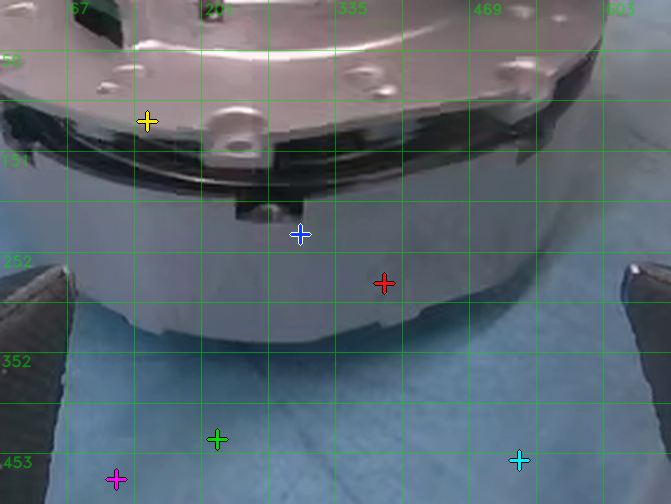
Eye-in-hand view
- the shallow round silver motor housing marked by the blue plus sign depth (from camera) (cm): 11
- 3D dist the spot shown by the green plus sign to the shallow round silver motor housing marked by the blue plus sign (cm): 3
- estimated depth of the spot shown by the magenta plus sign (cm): 12
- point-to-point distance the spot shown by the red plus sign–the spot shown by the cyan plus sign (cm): 3
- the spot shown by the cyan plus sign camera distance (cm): 12
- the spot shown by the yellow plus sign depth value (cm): 10
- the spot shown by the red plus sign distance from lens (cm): 12
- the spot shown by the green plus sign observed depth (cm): 12
